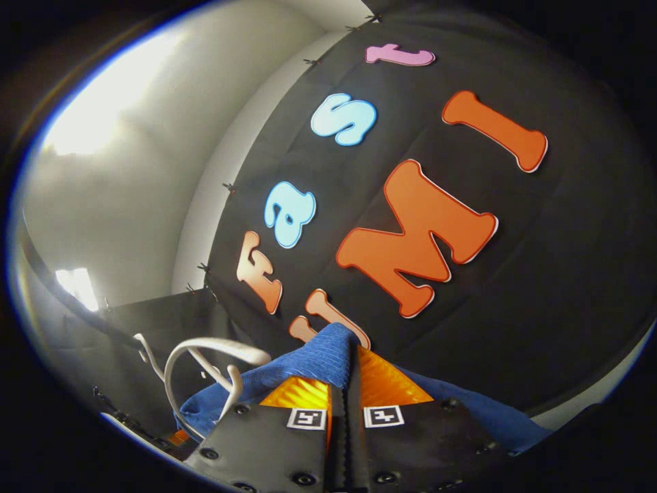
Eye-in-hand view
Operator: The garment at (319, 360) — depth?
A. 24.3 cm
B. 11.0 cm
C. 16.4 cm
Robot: B
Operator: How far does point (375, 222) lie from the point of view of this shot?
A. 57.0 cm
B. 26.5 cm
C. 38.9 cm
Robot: A
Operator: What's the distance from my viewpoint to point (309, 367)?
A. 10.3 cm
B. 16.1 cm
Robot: A
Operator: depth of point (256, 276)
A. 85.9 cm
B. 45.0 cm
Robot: A
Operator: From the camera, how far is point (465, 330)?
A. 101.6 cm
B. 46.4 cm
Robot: B
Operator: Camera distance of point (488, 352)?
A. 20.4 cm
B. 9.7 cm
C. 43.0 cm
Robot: C
